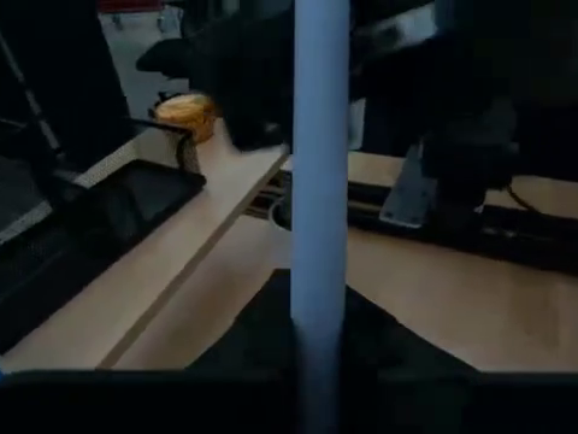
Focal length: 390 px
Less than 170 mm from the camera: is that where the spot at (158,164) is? No.
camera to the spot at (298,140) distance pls Approximately 76 mm.
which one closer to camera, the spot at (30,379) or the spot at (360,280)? The spot at (30,379).
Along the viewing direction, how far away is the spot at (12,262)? Approximately 286 mm.
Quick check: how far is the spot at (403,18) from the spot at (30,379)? Approximately 143 mm.
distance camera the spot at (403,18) Approximately 134 mm.
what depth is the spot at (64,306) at Approximately 255 mm.
